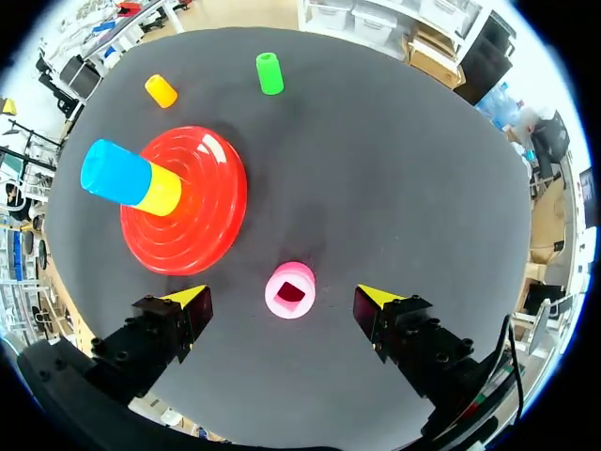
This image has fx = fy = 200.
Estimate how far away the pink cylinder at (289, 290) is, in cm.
13.6
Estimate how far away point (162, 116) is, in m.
0.225
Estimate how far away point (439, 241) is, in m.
0.174
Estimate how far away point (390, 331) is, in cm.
6.4
